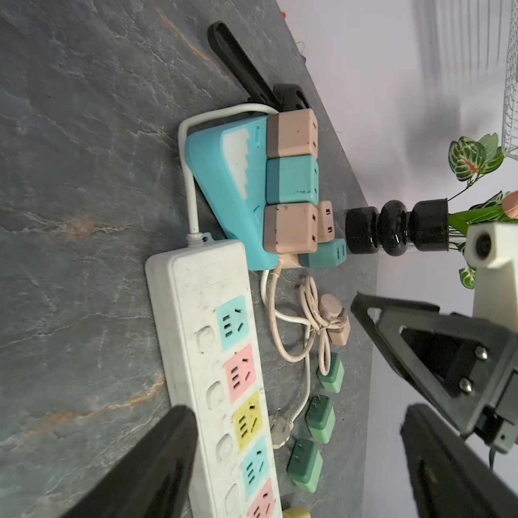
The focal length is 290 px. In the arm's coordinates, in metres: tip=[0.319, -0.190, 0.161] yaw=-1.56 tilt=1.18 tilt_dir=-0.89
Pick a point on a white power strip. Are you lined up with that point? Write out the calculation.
White power strip: pixel (197, 277)
Going straight down, the gripper lands at: (66, 371)
Offset right in the image ≈ 0.061 m
Offset up in the image ≈ 0.051 m
Image right, in the arm's axes = (cos(yaw), sin(yaw)) = (cos(-1.56), sin(-1.56)) = (0.011, -1.000)
Image up, in the arm's axes = (-sin(yaw), cos(yaw)) = (1.000, 0.011)
Move = offset right × image right + offset up × image up = 0.061 × (0.011, -1.000) + 0.051 × (1.000, 0.011) = (0.052, -0.060) m
Target = tip + move = (0.319, -0.190) + (0.052, -0.060) = (0.371, -0.250) m
Distance to move = √(0.052² + (-0.060)²) = 0.079 m
Lined up (within 0.02 m)? 0.079 ≥ 0.02, so no
